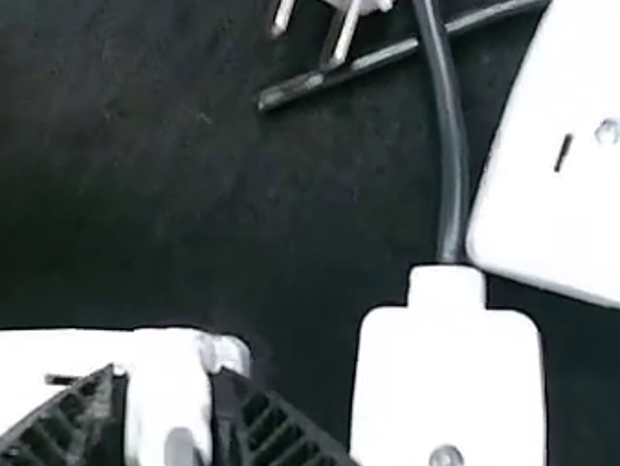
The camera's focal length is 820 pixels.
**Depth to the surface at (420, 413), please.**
Roughly 14.6 cm from the viewpoint.

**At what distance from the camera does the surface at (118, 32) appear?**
About 19.0 cm.

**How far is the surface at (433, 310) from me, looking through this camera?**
Approximately 14.9 cm.

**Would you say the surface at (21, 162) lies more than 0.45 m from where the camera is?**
No.

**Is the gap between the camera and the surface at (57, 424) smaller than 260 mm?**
Yes.

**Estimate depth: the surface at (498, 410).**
The surface at (498, 410) sits about 14.5 cm away.

